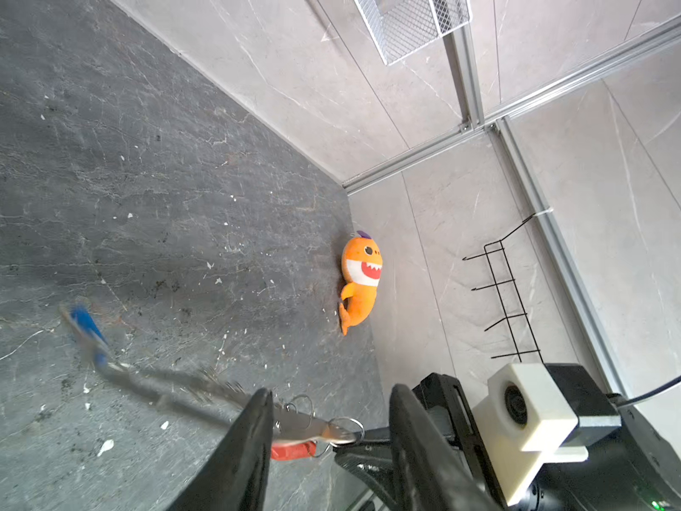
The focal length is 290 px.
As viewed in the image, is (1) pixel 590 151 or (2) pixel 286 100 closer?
(2) pixel 286 100

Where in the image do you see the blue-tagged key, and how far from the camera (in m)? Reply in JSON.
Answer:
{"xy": [85, 328], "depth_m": 0.264}

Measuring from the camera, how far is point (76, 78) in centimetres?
30.8

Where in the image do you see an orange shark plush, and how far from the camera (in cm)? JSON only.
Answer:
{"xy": [359, 279], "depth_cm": 69.5}

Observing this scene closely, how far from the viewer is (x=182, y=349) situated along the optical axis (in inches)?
13.28

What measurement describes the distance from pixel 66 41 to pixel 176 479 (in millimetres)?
468

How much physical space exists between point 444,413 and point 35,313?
0.337 m

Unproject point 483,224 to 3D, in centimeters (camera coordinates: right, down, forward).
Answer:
(37.7, -7.8, 76.3)

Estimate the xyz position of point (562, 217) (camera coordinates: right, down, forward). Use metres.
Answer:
(0.518, -0.085, 0.681)

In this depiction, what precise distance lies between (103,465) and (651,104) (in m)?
1.083

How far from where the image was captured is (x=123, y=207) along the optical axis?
31.9cm

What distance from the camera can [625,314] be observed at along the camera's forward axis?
0.601 meters

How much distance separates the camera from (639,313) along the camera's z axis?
1.942 feet

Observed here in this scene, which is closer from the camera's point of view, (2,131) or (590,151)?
(2,131)

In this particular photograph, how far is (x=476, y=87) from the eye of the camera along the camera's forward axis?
650 mm

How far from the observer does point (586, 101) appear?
69.3cm

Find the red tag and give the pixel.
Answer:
(293, 449)

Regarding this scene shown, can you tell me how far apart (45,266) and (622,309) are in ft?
3.007

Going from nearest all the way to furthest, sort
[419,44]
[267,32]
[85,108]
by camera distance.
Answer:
[85,108] → [419,44] → [267,32]

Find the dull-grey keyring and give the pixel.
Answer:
[300, 421]

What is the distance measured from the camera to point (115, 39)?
36.0 centimetres
